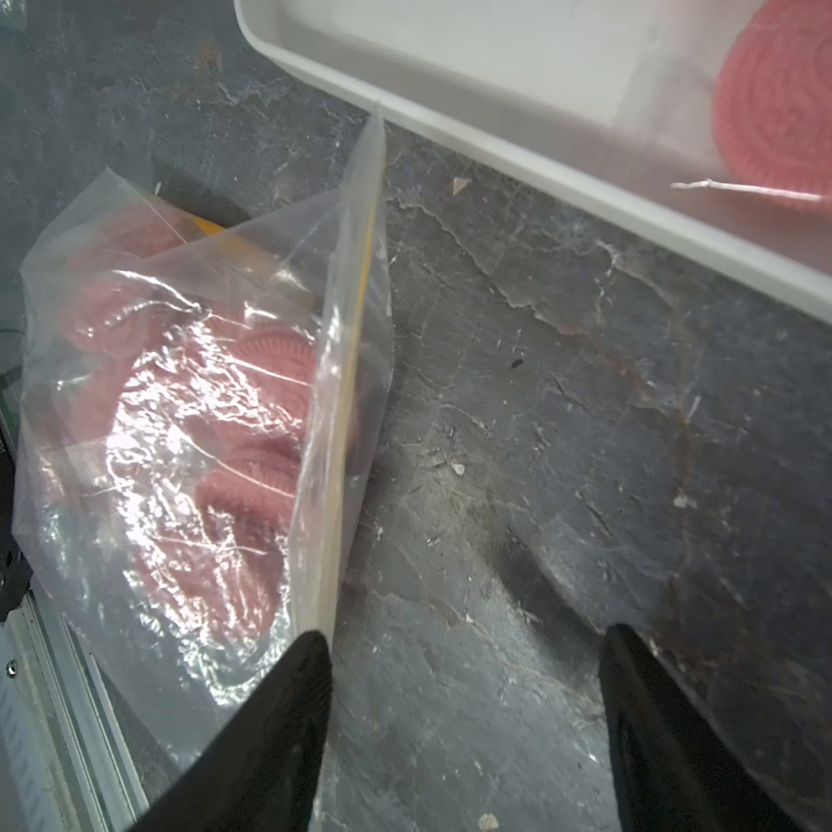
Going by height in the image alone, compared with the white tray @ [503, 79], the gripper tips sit lower.
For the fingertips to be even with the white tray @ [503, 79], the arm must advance 8.5 centimetres.
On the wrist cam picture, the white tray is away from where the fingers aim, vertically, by 10.4 centimetres up.
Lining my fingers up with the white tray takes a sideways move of 1.1 centimetres to the right.
